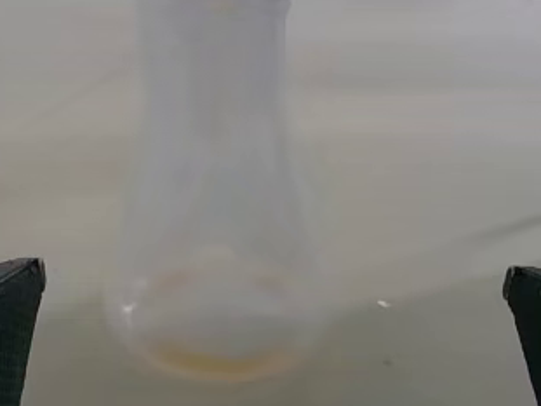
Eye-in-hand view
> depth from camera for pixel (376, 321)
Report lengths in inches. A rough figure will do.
10
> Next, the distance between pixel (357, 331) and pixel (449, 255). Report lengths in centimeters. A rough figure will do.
7
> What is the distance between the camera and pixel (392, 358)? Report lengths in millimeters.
237
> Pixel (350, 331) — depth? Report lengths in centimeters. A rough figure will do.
25
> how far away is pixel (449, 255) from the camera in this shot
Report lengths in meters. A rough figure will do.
0.30
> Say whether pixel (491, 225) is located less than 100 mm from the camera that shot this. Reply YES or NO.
NO.
